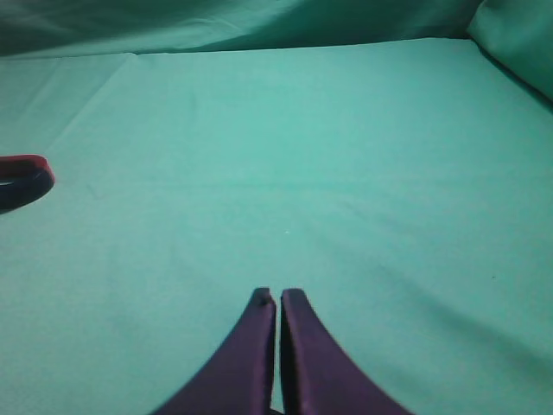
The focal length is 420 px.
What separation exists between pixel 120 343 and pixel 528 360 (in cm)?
24.0

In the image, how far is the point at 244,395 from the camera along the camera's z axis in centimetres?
6.7

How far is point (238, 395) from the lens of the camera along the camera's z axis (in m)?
0.067

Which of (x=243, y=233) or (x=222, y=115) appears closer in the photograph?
(x=243, y=233)

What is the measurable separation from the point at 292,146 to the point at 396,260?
17.3cm

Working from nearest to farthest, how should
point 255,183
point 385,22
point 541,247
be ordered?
point 541,247
point 255,183
point 385,22

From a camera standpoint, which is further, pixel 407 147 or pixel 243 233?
pixel 407 147

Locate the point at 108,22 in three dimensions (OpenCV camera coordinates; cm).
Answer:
(-26.6, -26.4, 66.8)

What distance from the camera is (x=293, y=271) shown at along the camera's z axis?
30.1cm

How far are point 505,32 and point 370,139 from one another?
241 mm

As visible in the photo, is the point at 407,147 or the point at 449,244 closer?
the point at 449,244

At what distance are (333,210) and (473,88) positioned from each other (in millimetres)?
263

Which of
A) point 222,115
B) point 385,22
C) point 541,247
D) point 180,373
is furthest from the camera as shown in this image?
point 385,22

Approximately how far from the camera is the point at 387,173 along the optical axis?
1.252 ft

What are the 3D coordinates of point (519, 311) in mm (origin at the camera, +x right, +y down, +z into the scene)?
(149, 74, 264)

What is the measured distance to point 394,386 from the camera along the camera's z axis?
0.765 ft

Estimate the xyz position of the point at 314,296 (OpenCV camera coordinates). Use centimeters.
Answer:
(2.4, 7.0, 28.4)

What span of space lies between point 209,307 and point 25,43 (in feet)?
2.096

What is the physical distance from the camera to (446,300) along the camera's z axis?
27.4cm

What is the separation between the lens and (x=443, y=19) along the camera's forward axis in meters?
0.605

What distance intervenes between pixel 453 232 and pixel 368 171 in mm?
96

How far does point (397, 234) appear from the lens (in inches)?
12.70

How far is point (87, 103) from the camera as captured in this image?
0.544 metres
